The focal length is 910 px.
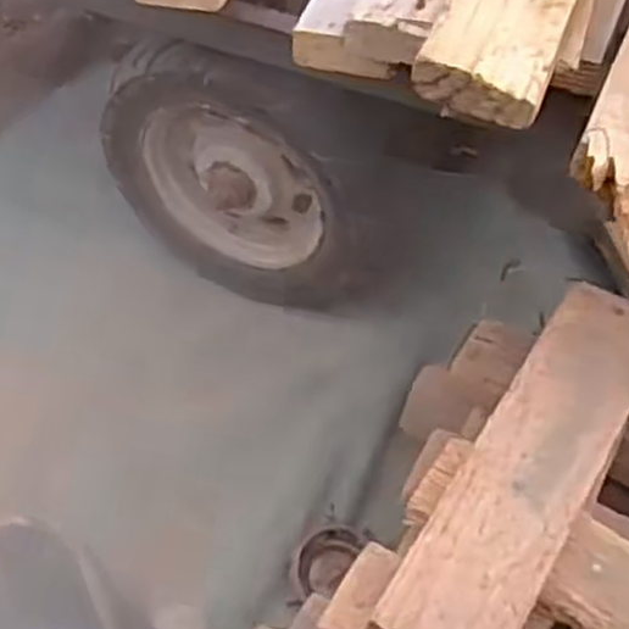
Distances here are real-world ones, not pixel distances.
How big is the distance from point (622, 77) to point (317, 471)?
0.616 metres

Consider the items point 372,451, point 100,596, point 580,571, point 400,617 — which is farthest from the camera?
point 372,451

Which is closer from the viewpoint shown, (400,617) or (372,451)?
(400,617)

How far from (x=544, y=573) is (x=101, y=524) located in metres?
0.550

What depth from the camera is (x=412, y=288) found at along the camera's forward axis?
47.64 inches

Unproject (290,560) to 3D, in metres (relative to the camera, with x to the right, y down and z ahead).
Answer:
(-0.029, 0.267, 1.034)

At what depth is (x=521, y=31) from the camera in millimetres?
655

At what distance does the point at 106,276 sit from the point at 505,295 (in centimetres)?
55.2

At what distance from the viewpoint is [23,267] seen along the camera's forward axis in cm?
127.5

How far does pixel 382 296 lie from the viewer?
3.927 ft

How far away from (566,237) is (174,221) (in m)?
0.569

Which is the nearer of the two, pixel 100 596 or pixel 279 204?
pixel 100 596

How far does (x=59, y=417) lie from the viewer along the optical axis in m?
1.196

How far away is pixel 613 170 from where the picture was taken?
0.634 m

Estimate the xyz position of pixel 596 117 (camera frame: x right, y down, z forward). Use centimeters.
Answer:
(20.0, -14.2, 66.3)

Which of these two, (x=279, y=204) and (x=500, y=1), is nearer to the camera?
(x=500, y=1)

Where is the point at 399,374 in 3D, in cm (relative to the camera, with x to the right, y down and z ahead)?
(10.4, 7.3, 117.4)

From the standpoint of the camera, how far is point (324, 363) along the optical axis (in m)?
1.189

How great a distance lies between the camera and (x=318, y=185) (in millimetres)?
1062

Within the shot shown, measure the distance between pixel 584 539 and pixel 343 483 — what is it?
42.8cm

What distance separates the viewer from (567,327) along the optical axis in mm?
789

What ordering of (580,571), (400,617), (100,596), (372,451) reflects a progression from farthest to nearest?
(372,451) → (580,571) → (400,617) → (100,596)

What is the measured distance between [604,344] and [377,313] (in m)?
0.437
